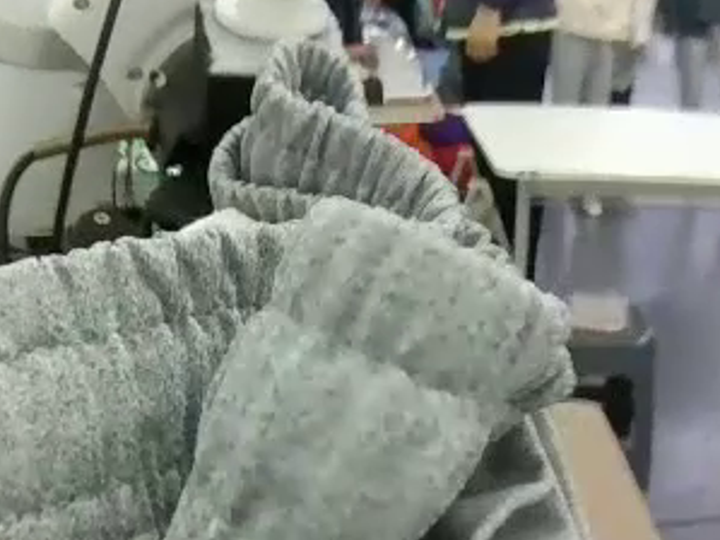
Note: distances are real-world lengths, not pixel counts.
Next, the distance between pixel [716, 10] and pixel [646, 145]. 2.51 meters
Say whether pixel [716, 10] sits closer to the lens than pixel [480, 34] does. No
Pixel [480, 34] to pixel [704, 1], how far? 2.10 meters
